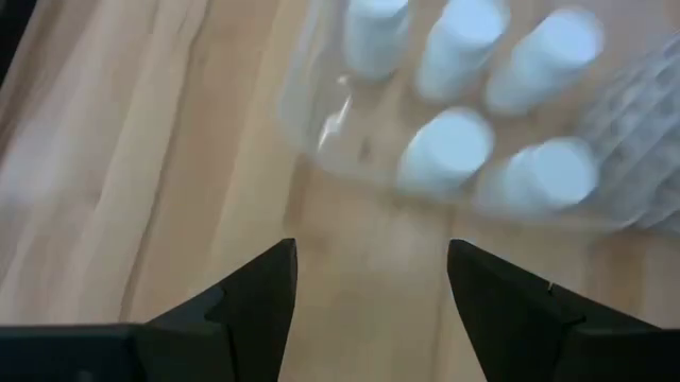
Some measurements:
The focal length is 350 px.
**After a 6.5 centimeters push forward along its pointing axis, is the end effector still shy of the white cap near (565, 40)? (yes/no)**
Yes

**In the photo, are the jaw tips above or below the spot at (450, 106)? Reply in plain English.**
The jaw tips appear below the spot at (450, 106) in the photo.

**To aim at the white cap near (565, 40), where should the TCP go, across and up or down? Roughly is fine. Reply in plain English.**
Just 12 centimeters right and 7 centimeters up.

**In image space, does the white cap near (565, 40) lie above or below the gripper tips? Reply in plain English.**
In the 2D image, the white cap near (565, 40) is above the gripper tips.

